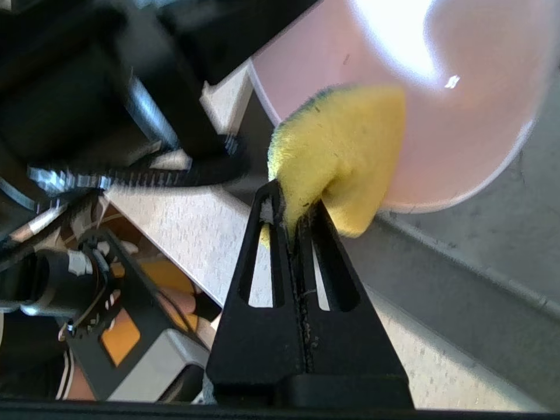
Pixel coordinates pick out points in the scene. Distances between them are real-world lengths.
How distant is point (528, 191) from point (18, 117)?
About 46.0 centimetres.

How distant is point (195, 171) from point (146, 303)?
About 40.0 centimetres.

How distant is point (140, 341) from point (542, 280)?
About 46.0 centimetres.

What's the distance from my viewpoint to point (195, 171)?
About 12.9 centimetres.

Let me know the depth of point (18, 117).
About 12.5 centimetres.

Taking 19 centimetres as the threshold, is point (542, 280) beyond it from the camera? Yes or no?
Yes.

